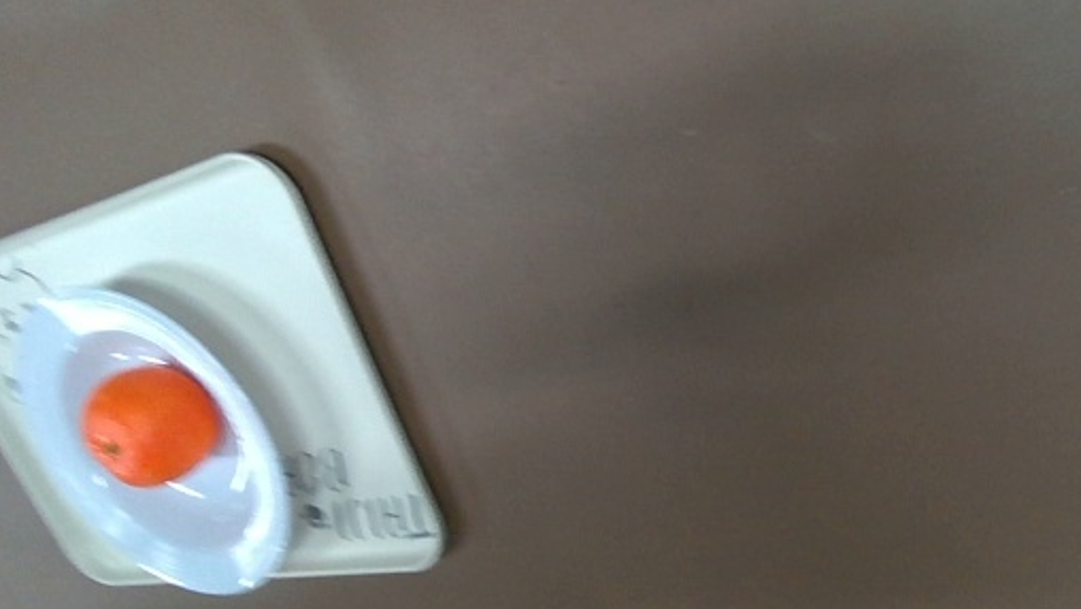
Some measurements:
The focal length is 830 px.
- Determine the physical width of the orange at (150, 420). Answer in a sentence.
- The orange at (150, 420) measures 7.3 centimeters across.
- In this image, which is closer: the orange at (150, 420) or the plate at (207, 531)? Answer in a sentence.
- Measured from the camera, the closer of the orange at (150, 420) and the plate at (207, 531) is the orange.
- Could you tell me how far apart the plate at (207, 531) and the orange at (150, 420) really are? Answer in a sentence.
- The segment joining the plate at (207, 531) and the orange at (150, 420) has a length of 14.4 centimeters.
